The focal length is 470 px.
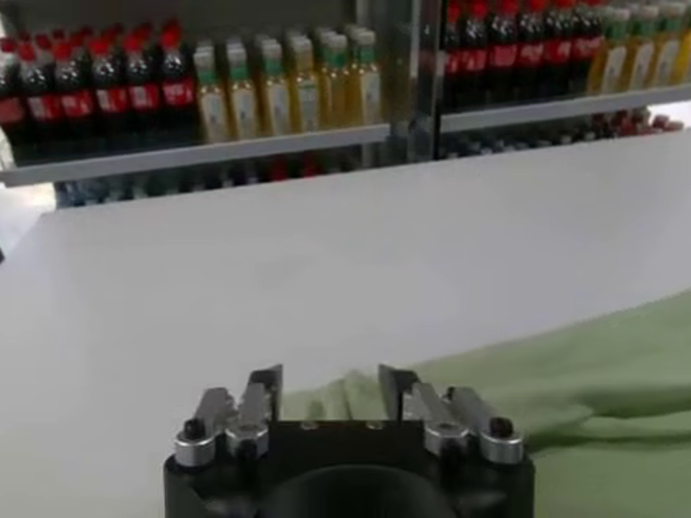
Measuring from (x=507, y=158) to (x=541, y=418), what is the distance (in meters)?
0.485

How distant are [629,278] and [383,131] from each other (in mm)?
765

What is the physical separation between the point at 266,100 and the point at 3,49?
1.922 feet

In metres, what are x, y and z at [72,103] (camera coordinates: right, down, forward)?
(-0.573, -0.327, 0.927)

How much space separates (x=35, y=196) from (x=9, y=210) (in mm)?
121

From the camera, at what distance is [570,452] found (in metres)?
0.271

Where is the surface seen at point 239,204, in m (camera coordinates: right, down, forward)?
(-0.134, -0.069, 0.581)

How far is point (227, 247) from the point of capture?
0.491 meters

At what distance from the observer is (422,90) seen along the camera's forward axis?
39.08 inches

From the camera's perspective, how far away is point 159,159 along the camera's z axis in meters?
1.006

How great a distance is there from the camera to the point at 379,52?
1.067m

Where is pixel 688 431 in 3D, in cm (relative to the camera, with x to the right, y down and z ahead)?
(19.4, 9.8, 27.8)

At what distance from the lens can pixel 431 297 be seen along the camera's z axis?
0.406 metres

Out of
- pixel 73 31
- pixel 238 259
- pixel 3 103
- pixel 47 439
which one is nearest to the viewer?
pixel 47 439

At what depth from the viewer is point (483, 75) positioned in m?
1.147

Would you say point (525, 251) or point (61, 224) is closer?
point (525, 251)

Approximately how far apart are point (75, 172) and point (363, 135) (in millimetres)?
658

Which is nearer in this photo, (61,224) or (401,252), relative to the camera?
(401,252)

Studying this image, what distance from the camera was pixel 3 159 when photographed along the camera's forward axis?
0.954m

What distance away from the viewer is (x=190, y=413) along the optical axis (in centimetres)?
30.0

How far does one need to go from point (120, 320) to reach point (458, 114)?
3.194 feet

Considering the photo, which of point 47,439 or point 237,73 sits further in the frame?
point 237,73

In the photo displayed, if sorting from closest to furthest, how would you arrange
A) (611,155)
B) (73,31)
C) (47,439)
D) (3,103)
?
(47,439)
(611,155)
(3,103)
(73,31)
